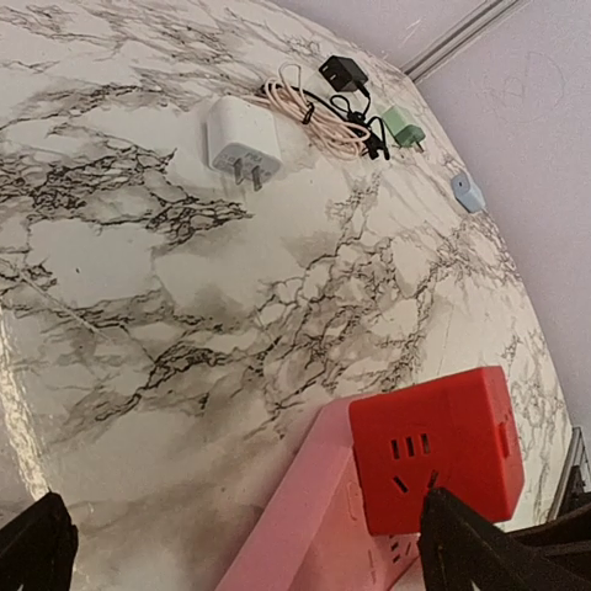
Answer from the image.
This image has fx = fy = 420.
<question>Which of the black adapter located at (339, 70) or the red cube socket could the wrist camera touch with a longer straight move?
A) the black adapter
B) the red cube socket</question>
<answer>A)</answer>
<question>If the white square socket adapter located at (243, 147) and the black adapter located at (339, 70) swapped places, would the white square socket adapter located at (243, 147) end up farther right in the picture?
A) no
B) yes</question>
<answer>B)</answer>
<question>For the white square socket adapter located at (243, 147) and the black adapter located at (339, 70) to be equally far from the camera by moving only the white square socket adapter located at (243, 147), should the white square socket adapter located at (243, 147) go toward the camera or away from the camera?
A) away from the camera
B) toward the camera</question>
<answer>A)</answer>
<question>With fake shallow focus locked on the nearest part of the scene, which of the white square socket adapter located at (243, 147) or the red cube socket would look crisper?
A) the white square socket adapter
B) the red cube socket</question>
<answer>B)</answer>
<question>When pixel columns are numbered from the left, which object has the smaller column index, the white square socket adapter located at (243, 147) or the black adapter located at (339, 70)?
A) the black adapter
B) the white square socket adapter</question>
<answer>B)</answer>
